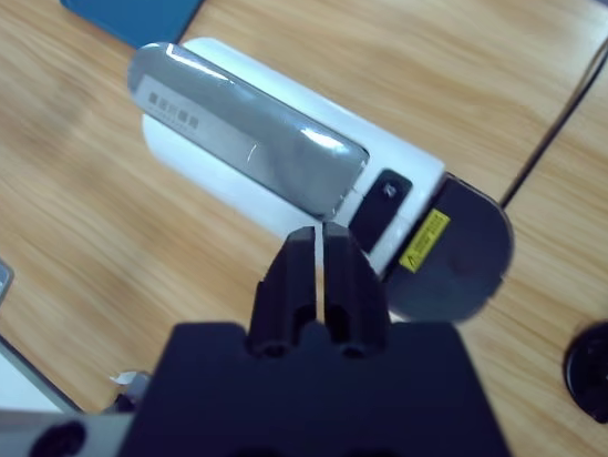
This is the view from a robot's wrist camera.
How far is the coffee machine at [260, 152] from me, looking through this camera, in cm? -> I'd estimate 20.4 cm.
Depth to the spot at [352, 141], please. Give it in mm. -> 198 mm.
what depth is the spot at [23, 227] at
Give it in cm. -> Around 51.0 cm.
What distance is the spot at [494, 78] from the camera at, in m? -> Roughly 0.391 m.
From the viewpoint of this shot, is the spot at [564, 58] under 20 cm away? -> no
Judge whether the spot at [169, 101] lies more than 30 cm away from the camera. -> no
